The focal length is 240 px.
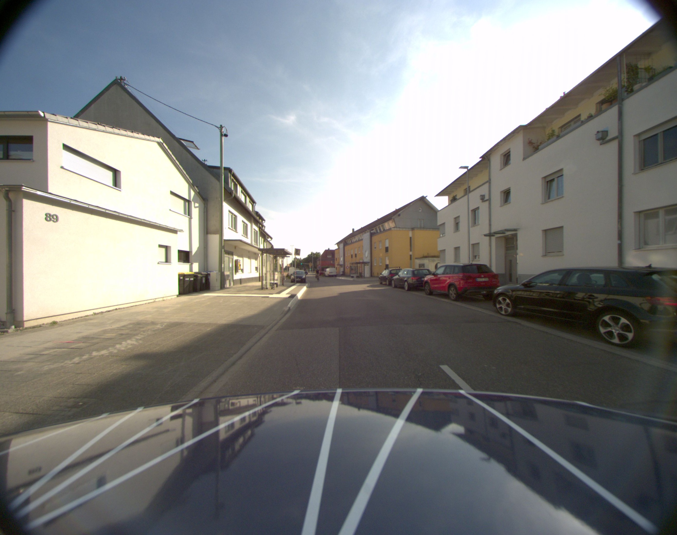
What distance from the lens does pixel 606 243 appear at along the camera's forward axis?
9348mm

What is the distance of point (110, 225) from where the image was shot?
753 centimetres

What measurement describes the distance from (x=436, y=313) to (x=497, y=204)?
12331 millimetres

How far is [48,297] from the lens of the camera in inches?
230

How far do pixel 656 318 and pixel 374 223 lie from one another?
148ft

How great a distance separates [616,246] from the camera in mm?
9035

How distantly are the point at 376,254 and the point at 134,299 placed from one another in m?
36.9

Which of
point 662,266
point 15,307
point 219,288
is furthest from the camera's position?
point 219,288

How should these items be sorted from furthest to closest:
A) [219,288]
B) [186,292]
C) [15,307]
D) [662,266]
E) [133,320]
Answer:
[219,288] → [186,292] → [662,266] → [133,320] → [15,307]

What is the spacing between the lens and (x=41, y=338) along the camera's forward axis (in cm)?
522

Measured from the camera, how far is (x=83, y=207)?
7394 millimetres

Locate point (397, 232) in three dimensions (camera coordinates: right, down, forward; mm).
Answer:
(8811, -5763, 36565)

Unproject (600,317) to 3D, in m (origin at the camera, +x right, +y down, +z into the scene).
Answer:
(4.96, 0.90, 4.52)

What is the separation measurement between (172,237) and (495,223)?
18947 mm

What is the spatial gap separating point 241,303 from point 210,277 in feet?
15.4

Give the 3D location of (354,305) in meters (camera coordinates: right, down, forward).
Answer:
(0.63, 1.48, 10.01)

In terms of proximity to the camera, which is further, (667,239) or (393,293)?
(393,293)

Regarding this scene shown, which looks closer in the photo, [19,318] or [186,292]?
[19,318]

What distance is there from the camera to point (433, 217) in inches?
1509

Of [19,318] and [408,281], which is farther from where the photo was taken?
[408,281]

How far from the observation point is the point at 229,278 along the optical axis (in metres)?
16.4

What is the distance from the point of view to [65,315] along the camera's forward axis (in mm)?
6203

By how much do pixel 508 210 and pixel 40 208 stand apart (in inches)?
790
